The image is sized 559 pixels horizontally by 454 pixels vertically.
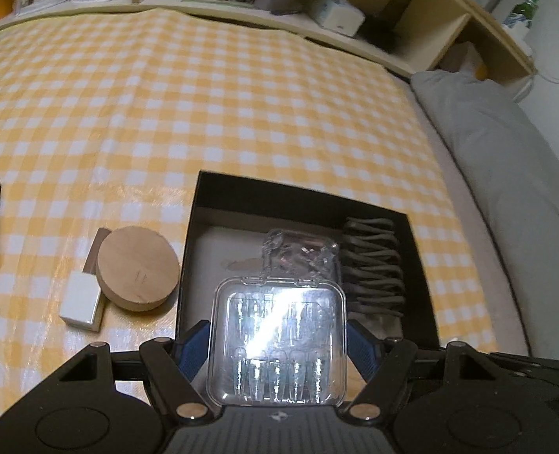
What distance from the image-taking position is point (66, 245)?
0.207m

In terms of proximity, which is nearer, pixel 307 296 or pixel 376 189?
pixel 307 296

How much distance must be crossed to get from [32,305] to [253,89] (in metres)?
0.375

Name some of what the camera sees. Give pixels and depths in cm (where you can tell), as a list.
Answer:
- clear plastic case [277,335]
- yellow checked cloth [200,88]: 35.7 cm

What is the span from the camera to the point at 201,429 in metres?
0.049

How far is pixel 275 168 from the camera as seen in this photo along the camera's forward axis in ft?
1.073

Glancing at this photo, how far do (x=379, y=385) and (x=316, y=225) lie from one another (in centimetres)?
21.1

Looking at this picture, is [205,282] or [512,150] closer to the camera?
[205,282]

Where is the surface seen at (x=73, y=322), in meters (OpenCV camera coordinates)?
(-0.149, 0.065, 0.165)

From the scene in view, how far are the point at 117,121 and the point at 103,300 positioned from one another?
0.210m

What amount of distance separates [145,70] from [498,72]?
1.020 meters

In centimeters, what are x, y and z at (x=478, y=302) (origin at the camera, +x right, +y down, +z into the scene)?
(28.5, 10.0, 33.8)

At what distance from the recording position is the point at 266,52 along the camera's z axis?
45.1 centimetres

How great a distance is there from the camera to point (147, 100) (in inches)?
12.45

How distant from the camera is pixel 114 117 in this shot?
0.287m

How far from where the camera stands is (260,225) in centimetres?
26.8

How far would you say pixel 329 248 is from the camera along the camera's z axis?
0.904 ft

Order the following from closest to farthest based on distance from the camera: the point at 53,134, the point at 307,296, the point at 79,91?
the point at 307,296
the point at 53,134
the point at 79,91
